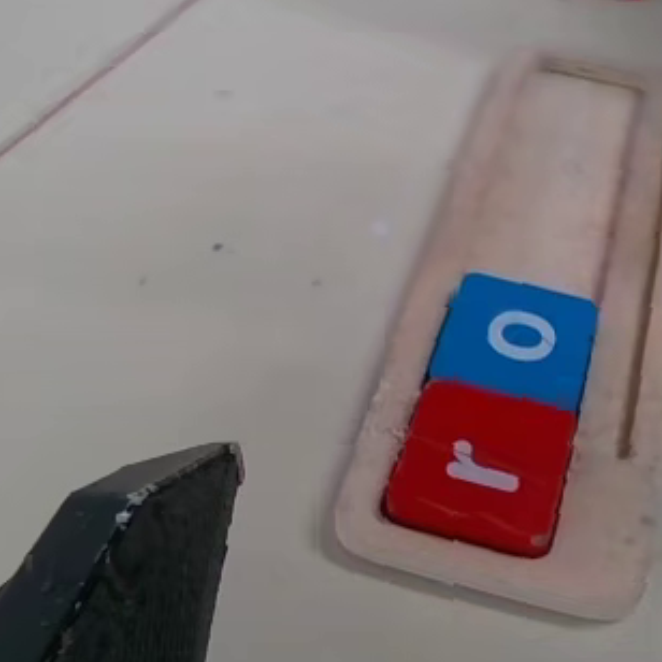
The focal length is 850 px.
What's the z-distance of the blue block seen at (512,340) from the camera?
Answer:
17.0 cm
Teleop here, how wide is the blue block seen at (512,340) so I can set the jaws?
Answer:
2.9 cm
